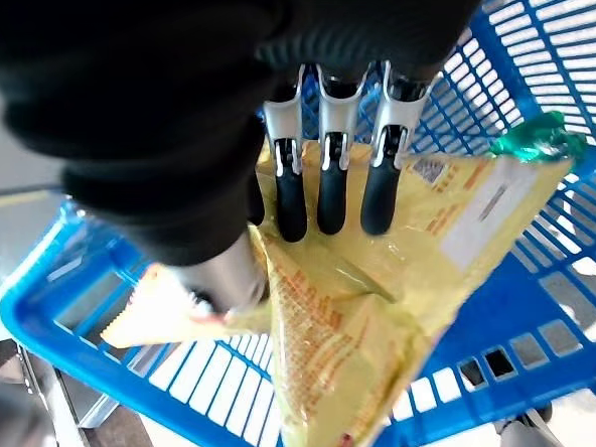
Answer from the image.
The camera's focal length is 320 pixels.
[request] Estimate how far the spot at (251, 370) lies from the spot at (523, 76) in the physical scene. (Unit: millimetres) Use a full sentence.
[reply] In the real scene, the spot at (523, 76) and the spot at (251, 370) are separated by 387 millimeters, point to point.
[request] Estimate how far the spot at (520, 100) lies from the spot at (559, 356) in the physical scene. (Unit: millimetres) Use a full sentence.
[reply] In the real scene, the spot at (559, 356) and the spot at (520, 100) are separated by 258 millimeters, point to point.
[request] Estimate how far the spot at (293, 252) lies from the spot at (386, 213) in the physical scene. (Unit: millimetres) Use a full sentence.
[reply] In the real scene, the spot at (386, 213) and the spot at (293, 252) are separated by 46 millimeters, point to point.
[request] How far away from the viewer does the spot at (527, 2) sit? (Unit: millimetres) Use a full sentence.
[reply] The spot at (527, 2) appears at a camera distance of 252 millimeters.
